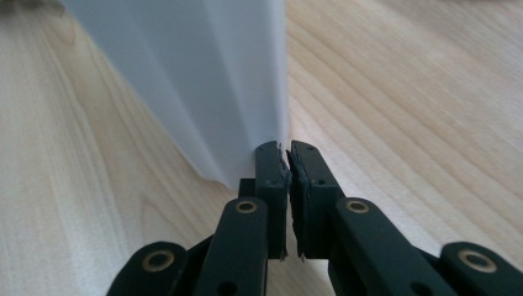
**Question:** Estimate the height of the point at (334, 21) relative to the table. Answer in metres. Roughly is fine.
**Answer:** Around 0.00 metres

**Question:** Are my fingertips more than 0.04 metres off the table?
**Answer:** No

